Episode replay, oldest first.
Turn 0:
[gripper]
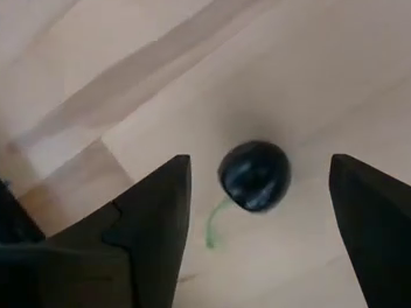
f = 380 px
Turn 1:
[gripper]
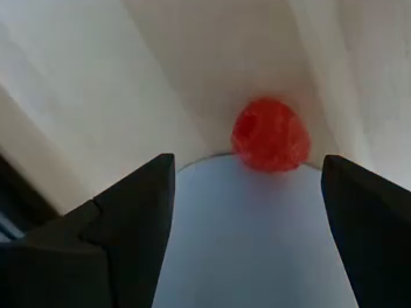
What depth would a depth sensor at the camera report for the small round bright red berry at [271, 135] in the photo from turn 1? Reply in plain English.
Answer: Relative to the camera, the small round bright red berry at [271, 135] in the photo from turn 1 sits at a depth of 12 centimeters.
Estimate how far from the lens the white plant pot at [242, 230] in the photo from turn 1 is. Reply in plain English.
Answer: The z-distance from the camera to the white plant pot at [242, 230] in the photo from turn 1 is 12 centimeters.
